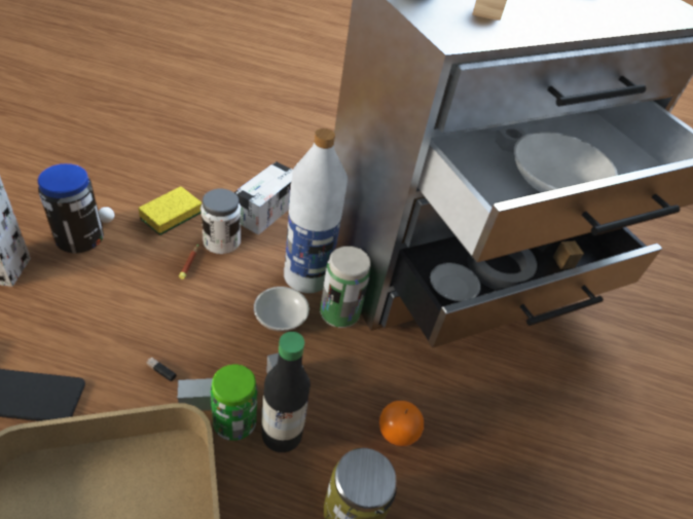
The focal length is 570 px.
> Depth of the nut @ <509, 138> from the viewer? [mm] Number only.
859
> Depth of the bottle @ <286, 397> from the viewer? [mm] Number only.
719
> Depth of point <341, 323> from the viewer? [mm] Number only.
976
